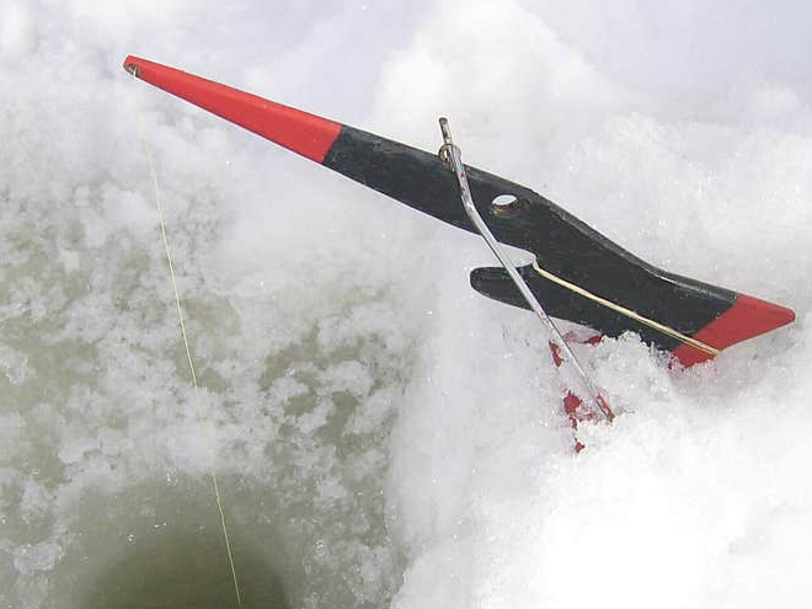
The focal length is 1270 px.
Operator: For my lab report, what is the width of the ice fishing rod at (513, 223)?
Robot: 5.8 centimetres
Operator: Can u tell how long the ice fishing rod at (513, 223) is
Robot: 34.4 centimetres
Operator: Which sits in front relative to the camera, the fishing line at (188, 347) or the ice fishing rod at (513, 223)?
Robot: The ice fishing rod
